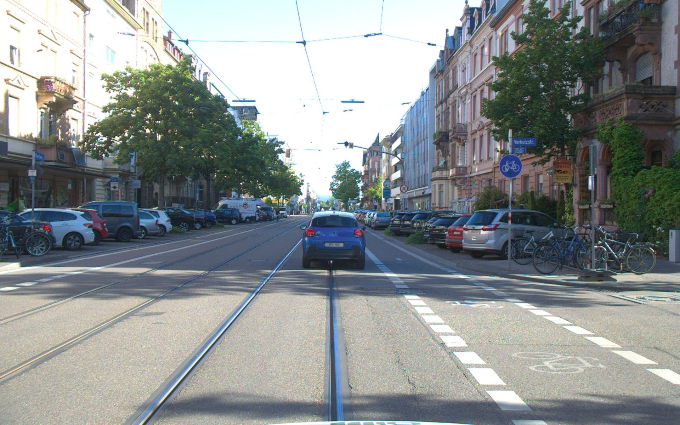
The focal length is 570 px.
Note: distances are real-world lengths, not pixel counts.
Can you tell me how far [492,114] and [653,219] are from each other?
7.91 meters

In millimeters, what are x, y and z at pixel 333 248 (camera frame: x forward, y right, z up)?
(14608, -300, -950)

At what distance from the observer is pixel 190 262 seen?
16799 millimetres

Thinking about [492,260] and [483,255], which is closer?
[492,260]

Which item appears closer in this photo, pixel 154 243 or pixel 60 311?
pixel 60 311

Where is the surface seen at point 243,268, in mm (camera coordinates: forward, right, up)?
(15058, -2689, -1493)

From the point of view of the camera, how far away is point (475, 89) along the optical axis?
164 feet

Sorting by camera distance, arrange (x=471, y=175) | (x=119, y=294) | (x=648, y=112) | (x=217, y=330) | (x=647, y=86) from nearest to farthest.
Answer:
(x=217, y=330)
(x=119, y=294)
(x=648, y=112)
(x=647, y=86)
(x=471, y=175)

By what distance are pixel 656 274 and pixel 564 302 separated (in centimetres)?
554

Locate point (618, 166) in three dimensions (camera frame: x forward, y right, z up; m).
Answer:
(20.57, 9.81, 1.47)

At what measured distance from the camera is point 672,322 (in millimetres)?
8293

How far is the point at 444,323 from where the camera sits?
7913 millimetres

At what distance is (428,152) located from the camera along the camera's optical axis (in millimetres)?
75097

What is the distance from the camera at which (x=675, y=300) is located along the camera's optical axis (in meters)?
10.2

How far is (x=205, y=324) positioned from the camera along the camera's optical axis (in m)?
7.71

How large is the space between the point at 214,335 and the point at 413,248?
19.7 metres

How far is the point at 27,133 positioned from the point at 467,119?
35.8m

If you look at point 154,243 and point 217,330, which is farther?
point 154,243

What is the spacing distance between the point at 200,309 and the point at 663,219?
1554cm

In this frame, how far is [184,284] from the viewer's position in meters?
11.9

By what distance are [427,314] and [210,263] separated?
949 cm

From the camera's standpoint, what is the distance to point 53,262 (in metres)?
17.0

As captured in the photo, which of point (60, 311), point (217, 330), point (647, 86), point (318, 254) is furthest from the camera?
point (647, 86)
